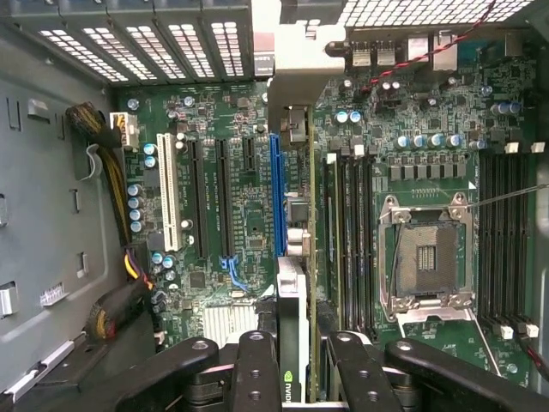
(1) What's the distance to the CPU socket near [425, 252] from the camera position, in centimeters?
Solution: 26.7 cm
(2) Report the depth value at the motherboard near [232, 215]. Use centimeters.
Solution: 26.1 cm
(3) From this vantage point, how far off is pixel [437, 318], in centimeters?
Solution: 26.9 cm
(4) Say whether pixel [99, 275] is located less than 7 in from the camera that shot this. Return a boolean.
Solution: false
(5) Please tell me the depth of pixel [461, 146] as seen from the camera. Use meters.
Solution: 0.262 m
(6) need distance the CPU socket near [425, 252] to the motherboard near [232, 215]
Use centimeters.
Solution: 15.5 cm
